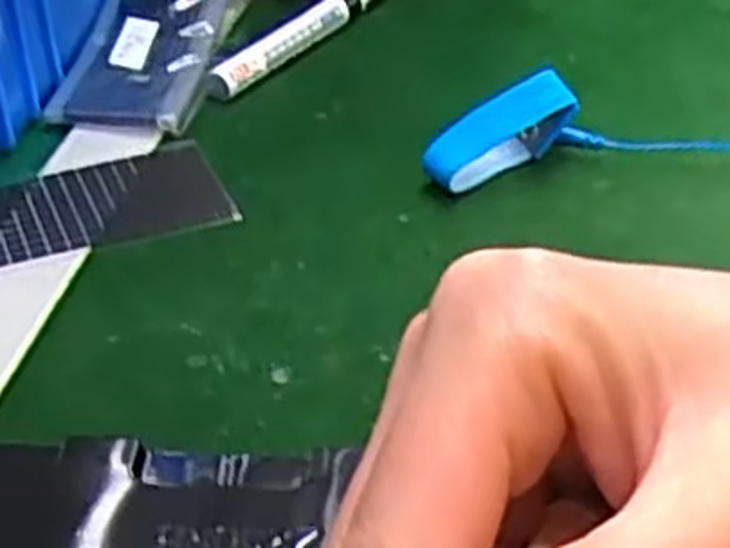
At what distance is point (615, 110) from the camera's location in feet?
1.761

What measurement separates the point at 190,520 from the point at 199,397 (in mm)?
118

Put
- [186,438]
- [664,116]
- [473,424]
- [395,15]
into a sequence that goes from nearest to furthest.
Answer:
[473,424], [186,438], [664,116], [395,15]

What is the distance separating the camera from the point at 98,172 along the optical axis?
0.492m

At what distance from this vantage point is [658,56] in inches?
22.76

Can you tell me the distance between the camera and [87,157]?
1.633 ft

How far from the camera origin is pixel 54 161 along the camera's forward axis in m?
0.496

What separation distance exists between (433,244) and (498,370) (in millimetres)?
297

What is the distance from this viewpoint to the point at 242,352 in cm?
40.8

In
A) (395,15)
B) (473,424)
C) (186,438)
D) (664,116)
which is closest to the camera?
(473,424)

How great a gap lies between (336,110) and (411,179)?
0.066 metres

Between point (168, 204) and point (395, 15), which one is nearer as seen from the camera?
point (168, 204)

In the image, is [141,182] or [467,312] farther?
[141,182]

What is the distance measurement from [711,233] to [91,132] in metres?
0.271

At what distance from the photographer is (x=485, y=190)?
48.5cm

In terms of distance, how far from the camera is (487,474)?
149mm

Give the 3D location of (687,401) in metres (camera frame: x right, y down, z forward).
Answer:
(0.045, 0.018, 0.153)

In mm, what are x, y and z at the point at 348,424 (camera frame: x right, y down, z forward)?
(-5, 51, 380)

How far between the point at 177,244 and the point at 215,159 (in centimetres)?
5.8

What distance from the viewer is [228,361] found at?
1.323 feet

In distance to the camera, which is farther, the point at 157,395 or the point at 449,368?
the point at 157,395

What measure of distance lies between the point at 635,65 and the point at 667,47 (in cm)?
2.7

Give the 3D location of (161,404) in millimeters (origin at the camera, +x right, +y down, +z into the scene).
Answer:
(-68, 44, 383)
